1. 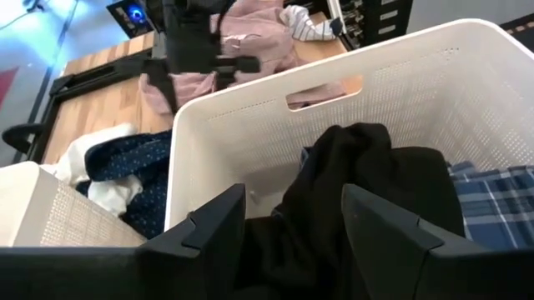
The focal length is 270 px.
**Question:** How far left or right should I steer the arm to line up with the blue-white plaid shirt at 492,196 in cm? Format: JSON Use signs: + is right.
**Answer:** {"right_cm": 17.6}

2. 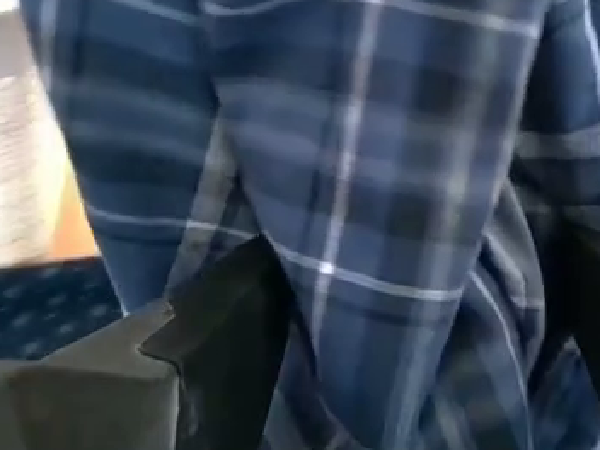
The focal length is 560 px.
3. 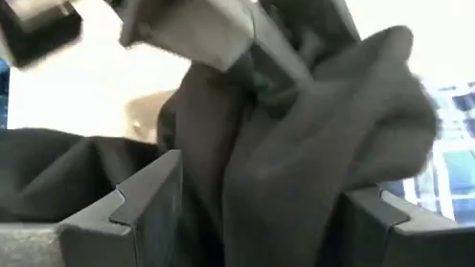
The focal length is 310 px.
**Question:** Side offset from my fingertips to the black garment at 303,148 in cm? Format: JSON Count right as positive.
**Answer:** {"right_cm": 1.6}

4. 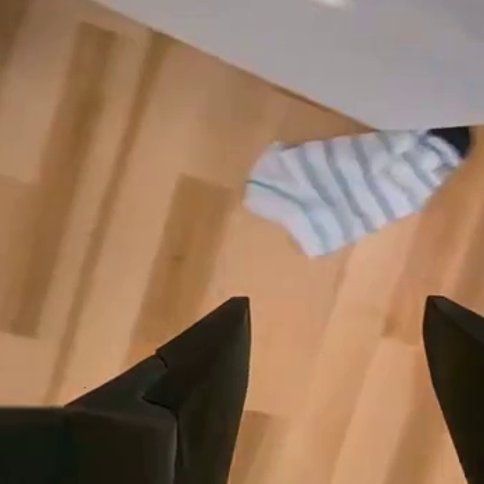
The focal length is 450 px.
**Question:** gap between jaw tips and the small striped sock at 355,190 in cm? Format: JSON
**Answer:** {"answer_cm": 21.1}

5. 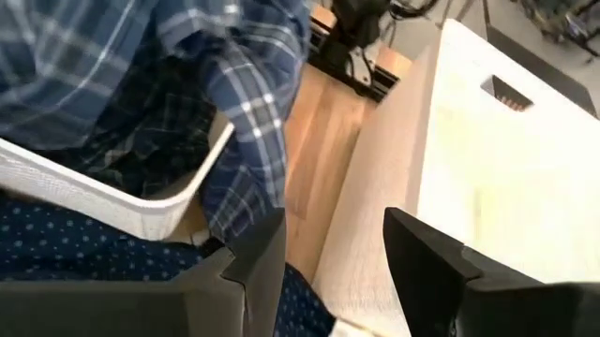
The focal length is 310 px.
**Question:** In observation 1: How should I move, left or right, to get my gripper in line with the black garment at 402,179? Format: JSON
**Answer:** {"answer": "right"}

